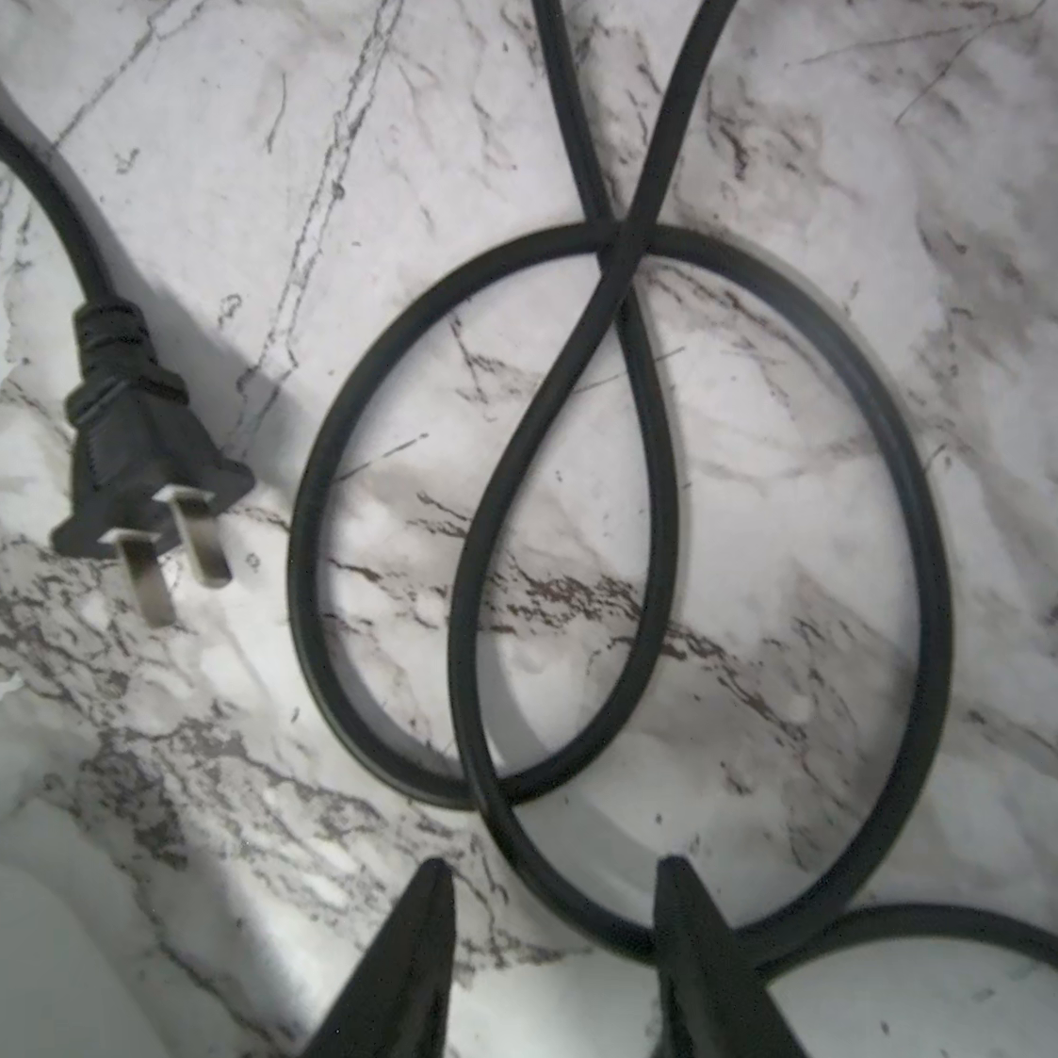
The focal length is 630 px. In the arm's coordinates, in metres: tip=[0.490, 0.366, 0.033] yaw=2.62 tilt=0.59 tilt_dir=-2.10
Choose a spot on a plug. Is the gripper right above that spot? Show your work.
Plug: at (157, 479)
Spot straight below the gripper: (561, 876)
Error right in the picture ≈ -0.064 m
Error up in the picture ≈ 0.060 m
Picture right, in the arm's axes = (cos(yaw), sin(yaw)) = (cos(2.62), sin(2.62)) = (-0.867, 0.498)
Picture up, in the arm's axes = (-sin(yaw), cos(yaw)) = (-0.498, -0.867)
Move = error right · picture right + error up · picture up = -0.064 · (-0.867, 0.498) + 0.060 · (-0.498, -0.867) = (0.026, -0.084) m
New position = tip + move = (0.490, 0.366) + (0.026, -0.084) = (0.516, 0.282) m
Distance to move = √(0.026² + (-0.084)²) = 0.088 m
Lined up (within 0.02 m)? 0.088 ≥ 0.02, so no
